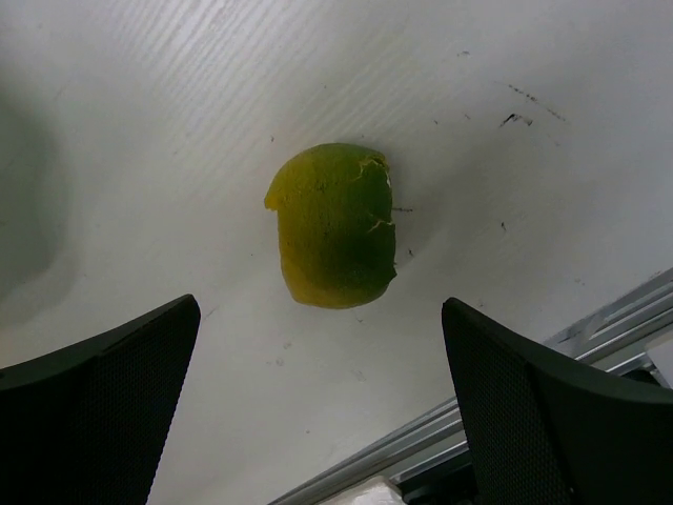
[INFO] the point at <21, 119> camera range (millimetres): 202
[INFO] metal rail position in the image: <433, 432>
